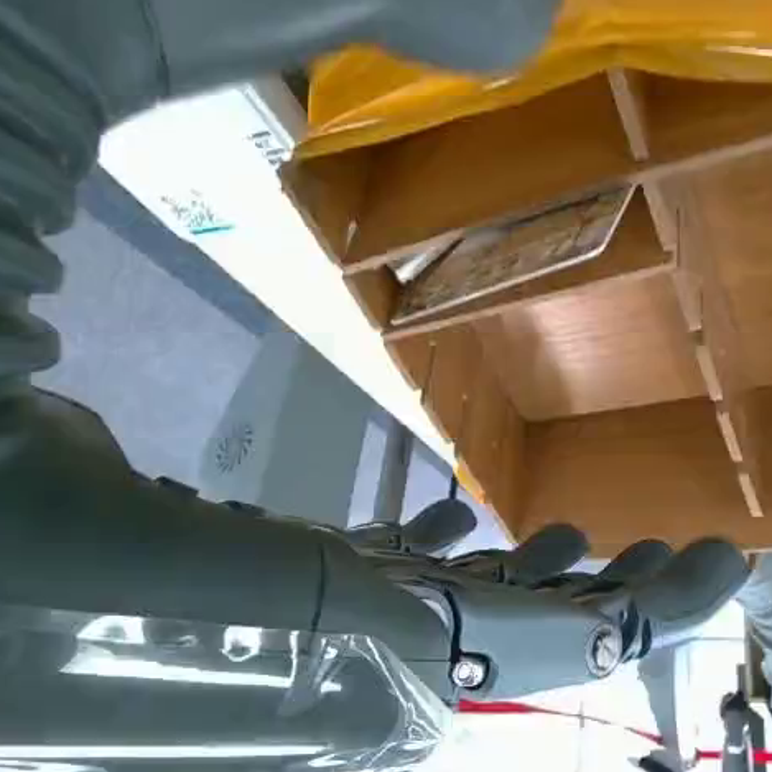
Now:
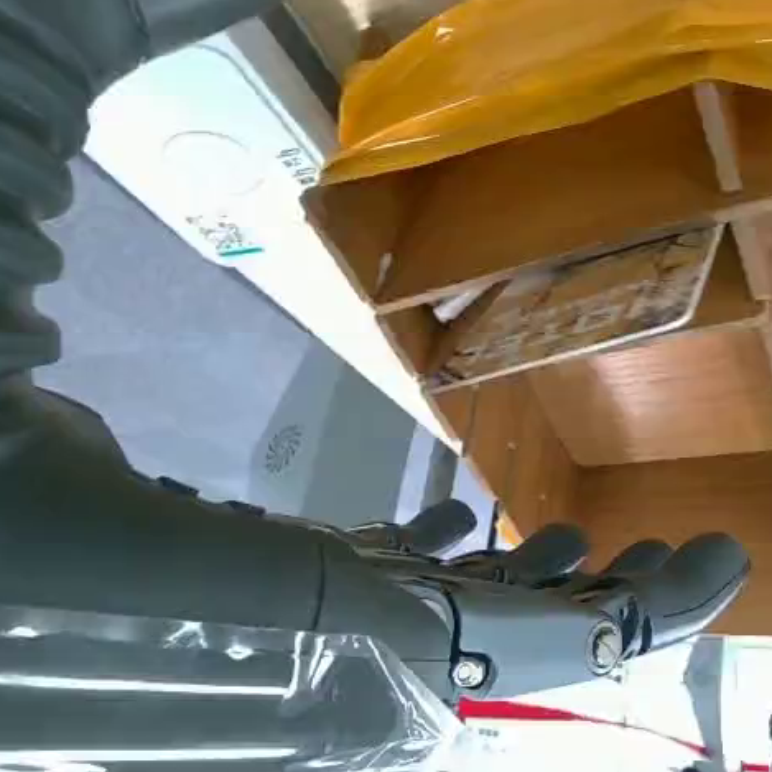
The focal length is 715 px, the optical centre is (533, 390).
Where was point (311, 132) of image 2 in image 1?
[281, 116]
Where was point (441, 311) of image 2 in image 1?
[401, 272]
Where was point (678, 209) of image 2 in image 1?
[598, 174]
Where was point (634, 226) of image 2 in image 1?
[563, 189]
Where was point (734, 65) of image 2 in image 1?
[637, 55]
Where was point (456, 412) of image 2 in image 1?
[415, 362]
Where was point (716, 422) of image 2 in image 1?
[645, 373]
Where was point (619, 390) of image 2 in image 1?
[561, 348]
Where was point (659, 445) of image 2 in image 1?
[595, 398]
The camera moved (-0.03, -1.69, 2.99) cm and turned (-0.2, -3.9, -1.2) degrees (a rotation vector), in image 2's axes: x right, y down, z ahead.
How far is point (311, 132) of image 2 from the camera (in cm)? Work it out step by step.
In image 1: (281, 116)
Lens distortion: small
Corrected for the turn = (281, 116) rotated by (0.2, 3.9, 1.2) degrees = (340, 114)
Parallax in x = 340 - 311 = 29 px
Pixels from centre = 340 - 533 = -193 px
Depth = (focal length * move right - pixels from centre * move ahead) / parallax = (715 * (-0.03) - (-193) * 2.99) / 29 = (-21.45 - (-577.07)) / 29 = 555.62 / 29 = 19.2 cm
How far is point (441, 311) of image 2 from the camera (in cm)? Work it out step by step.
In image 1: (401, 272)
Lens distortion: small
Corrected for the turn = (401, 272) rotated by (0.2, 3.9, 1.2) degrees = (453, 268)
Parallax in y = 268 - 311 = -43 px
Pixels from centre = 268 - 390 = -122 px
Depth = (focal length * move down - pixels from centre * move ahead) / parallax = (715 * (-1.69) - (-122) * 2.99) / (-43) = (-1208.35 - (-364.78)) / (-43) = -843.57 / (-43) = 19.6 cm
